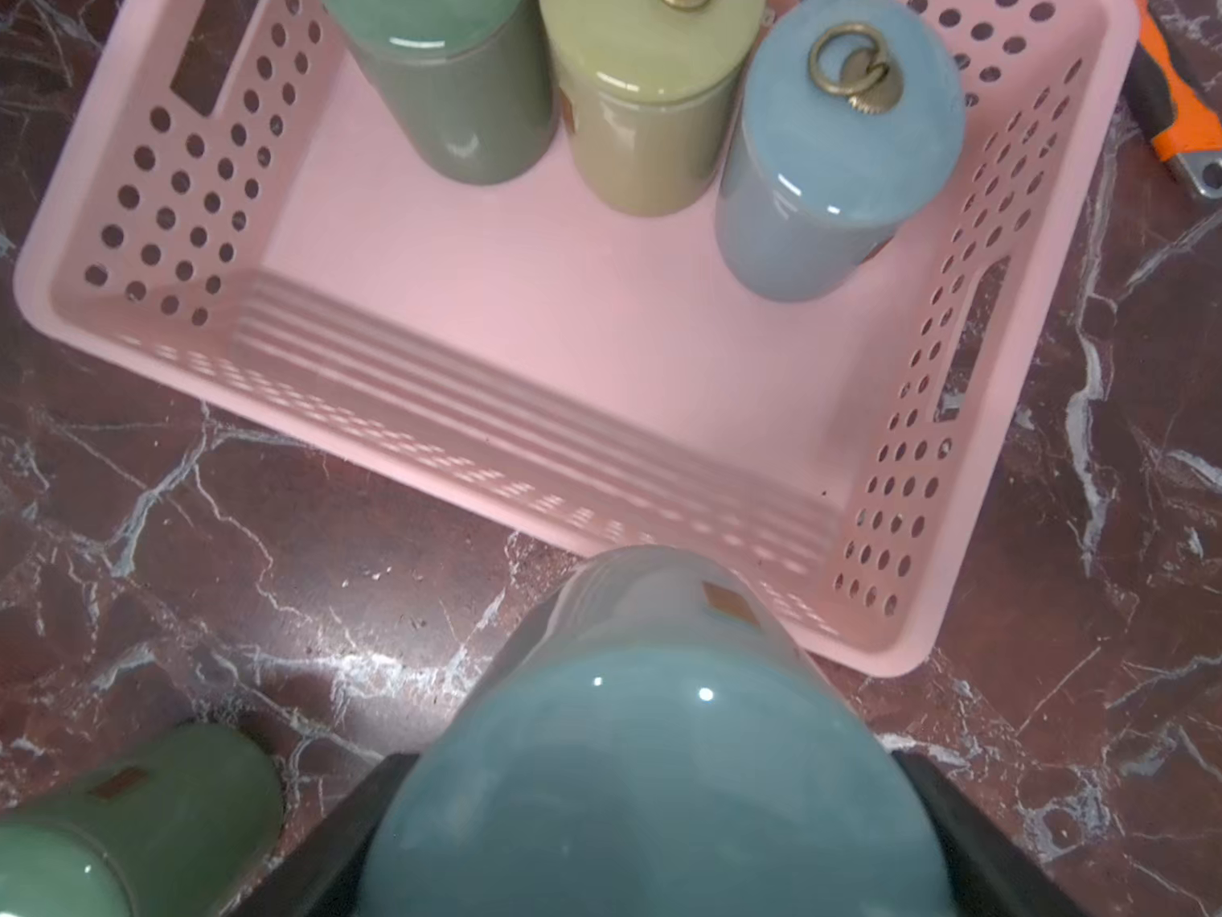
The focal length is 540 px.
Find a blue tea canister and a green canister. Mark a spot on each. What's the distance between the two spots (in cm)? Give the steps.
Blue tea canister: at (848, 139), depth ≈ 18.4 cm
Green canister: at (649, 55), depth ≈ 18.5 cm
Difference in the image plane ≈ 7.3 cm
Depth difference = 18.5 − 18.4 = 0.1 cm
Distance = √(difference in the image plane² + depth difference²) = √(7.3² + 0.1²) = 7.3 cm
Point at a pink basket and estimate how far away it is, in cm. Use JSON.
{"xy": [526, 350], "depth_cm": 27.2}
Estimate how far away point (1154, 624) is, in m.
0.279
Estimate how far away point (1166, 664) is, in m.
0.278
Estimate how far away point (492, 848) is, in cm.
6.5
